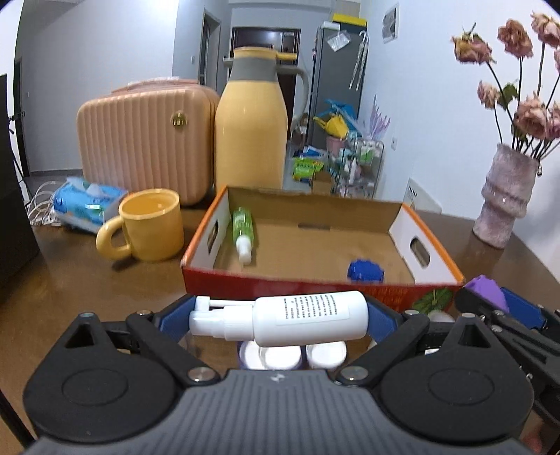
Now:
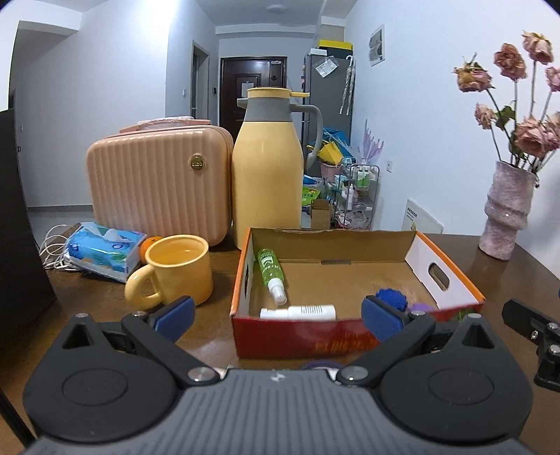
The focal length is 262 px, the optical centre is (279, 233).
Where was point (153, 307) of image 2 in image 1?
[123, 260]
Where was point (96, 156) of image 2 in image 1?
[85, 116]
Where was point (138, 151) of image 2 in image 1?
[124, 109]
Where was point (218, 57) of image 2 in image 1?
[230, 26]
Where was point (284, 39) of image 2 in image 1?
[298, 12]
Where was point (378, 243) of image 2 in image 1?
[359, 211]
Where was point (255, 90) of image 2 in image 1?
[241, 51]
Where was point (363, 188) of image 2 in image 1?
[366, 163]
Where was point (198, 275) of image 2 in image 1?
[168, 230]
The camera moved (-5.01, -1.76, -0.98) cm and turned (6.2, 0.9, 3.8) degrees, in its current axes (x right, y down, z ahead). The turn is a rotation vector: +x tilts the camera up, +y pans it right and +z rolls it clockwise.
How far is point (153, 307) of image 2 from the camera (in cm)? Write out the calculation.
Match in image 1: (123, 260)
Lens distortion: too large to triangulate
Depth by eye: about 34.6 cm
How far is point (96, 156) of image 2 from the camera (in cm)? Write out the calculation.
Match in image 1: (85, 116)
Lens distortion: too large to triangulate
Depth by eye: about 40.6 cm
